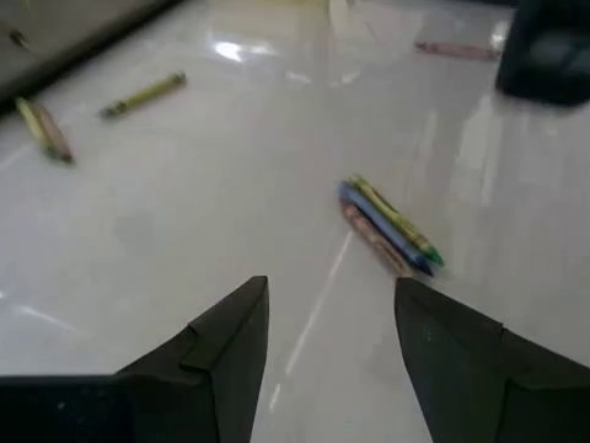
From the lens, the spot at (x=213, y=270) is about 9.5 inches away.
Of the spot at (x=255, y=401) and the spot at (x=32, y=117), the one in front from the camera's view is the spot at (x=255, y=401).
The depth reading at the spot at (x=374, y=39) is 17.8 inches.
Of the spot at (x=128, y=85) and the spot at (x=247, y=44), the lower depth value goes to the spot at (x=128, y=85).
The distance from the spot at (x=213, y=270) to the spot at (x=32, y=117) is 8.7 inches.
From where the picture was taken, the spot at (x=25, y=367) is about 8.0 inches away.
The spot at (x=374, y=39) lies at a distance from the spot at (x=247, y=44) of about 5.6 inches.
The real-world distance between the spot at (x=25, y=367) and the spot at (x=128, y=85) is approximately 10.7 inches.
